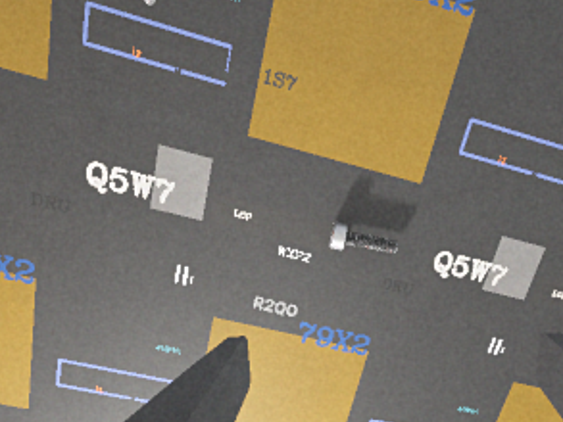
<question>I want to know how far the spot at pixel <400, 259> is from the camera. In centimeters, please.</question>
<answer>Approx. 24 cm</answer>
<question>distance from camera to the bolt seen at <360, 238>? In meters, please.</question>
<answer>Approx. 0.23 m</answer>
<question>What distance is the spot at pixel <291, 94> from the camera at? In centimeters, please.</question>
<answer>Approx. 23 cm</answer>
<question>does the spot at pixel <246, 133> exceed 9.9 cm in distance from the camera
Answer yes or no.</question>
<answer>Yes</answer>
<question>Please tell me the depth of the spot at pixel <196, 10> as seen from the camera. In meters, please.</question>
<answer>Approx. 0.23 m</answer>
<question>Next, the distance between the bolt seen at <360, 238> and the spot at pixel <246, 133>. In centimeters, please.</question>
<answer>Approx. 8 cm</answer>
